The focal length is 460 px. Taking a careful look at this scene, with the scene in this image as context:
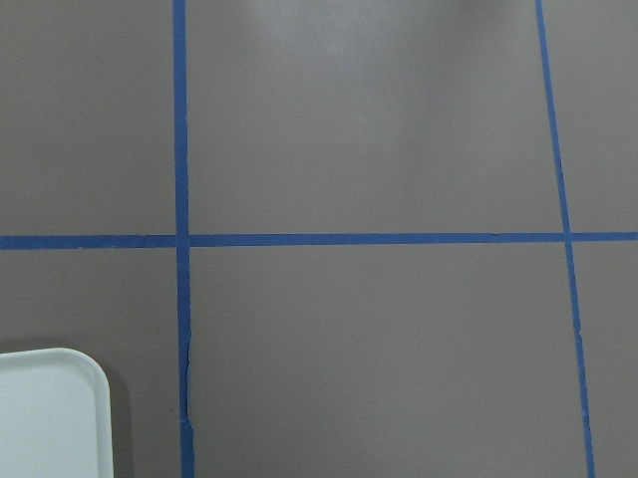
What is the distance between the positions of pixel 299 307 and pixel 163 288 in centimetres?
11.0

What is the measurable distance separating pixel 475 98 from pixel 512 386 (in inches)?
11.57

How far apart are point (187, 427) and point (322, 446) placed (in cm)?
11.1

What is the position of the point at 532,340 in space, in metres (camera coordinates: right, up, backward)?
(0.215, -0.099, -0.468)

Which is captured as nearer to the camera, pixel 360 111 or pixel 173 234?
pixel 173 234

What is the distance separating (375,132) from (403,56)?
89 mm

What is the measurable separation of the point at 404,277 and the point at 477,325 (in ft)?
0.297

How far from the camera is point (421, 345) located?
16.73 inches

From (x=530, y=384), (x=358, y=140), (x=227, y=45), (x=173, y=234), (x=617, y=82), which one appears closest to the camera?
(x=173, y=234)

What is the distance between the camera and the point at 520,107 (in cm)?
50.1

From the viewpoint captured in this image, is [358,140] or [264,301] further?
[358,140]

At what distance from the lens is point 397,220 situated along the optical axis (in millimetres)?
432

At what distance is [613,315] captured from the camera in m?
0.510

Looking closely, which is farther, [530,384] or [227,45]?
[530,384]

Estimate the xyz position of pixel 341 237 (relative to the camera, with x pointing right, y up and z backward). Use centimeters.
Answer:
(1.9, 0.4, -41.2)

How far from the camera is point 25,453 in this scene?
12.33 inches

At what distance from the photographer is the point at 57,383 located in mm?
324

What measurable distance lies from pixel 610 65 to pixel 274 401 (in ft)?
1.802

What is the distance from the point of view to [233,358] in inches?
14.49

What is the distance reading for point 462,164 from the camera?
46.5 cm

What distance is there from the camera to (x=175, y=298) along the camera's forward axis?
35.9 centimetres

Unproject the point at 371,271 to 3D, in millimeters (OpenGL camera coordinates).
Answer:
(47, -27, -418)

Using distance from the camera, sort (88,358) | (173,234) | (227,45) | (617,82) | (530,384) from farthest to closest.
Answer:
(617,82)
(530,384)
(227,45)
(173,234)
(88,358)
